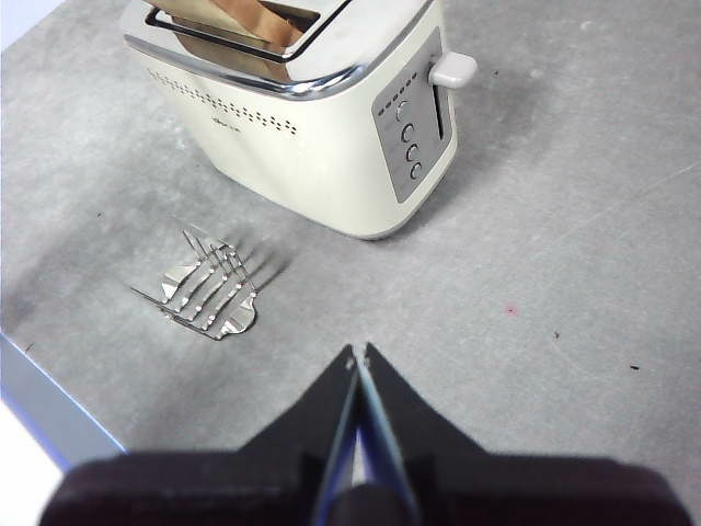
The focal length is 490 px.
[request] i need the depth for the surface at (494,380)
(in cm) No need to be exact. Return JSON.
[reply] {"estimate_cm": 36}
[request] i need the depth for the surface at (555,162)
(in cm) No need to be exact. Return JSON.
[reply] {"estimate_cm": 44}
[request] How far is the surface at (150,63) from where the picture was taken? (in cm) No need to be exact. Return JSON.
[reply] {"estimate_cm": 39}
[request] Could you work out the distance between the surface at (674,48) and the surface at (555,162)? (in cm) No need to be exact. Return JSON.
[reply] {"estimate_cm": 18}
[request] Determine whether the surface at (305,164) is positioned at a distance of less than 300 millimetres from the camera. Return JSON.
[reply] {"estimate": false}
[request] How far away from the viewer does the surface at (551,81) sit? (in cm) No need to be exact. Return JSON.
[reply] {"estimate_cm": 49}
